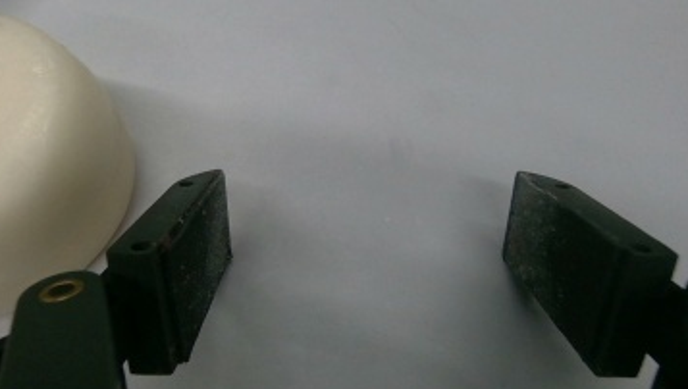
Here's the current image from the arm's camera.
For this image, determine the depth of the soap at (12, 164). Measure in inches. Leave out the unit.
2.9
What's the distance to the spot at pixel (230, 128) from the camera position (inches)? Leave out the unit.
4.8
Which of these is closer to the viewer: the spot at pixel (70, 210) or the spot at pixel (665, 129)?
spot at pixel (70, 210)
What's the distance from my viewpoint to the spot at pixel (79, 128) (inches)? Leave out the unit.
3.2
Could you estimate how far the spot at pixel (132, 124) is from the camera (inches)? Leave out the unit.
4.8
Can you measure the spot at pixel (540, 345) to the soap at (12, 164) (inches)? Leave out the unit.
4.5
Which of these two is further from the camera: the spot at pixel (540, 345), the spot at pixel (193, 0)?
spot at pixel (193, 0)
